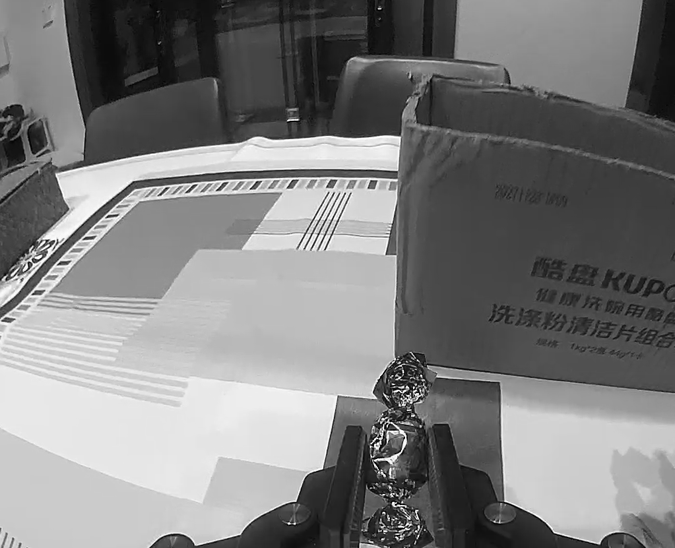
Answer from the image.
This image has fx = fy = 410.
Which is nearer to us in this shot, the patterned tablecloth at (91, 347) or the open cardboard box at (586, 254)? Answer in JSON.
{"answer": "open cardboard box"}
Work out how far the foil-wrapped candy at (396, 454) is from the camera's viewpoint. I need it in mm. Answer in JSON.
{"answer_mm": 98}
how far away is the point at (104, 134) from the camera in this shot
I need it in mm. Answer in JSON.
{"answer_mm": 782}
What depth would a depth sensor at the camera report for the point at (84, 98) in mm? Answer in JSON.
{"answer_mm": 1484}
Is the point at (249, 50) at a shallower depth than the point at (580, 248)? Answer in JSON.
{"answer": false}
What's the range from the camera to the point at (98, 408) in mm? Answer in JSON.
{"answer_mm": 243}
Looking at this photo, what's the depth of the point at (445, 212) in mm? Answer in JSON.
{"answer_mm": 178}
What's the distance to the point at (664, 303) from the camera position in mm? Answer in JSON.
{"answer_mm": 164}
